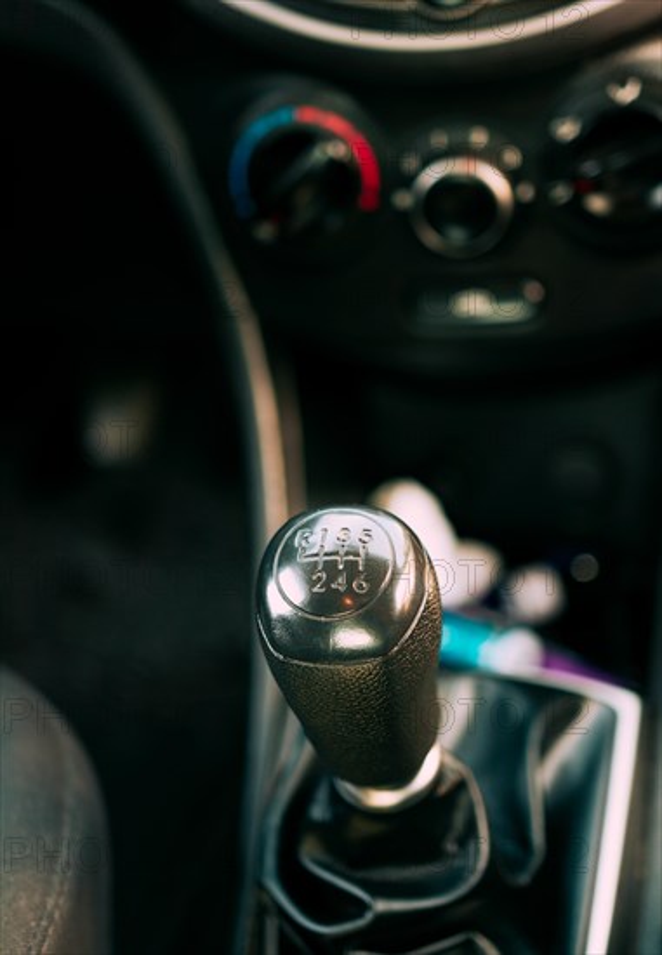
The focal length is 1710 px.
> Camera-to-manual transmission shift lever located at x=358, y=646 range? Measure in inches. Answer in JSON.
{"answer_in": 19.8}
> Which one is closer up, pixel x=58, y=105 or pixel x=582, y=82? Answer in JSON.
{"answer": "pixel x=582, y=82"}
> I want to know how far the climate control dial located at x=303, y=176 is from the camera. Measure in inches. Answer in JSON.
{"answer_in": 27.2}
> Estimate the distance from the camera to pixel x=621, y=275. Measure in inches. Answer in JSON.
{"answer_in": 27.8}
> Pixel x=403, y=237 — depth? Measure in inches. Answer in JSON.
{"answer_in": 28.1}
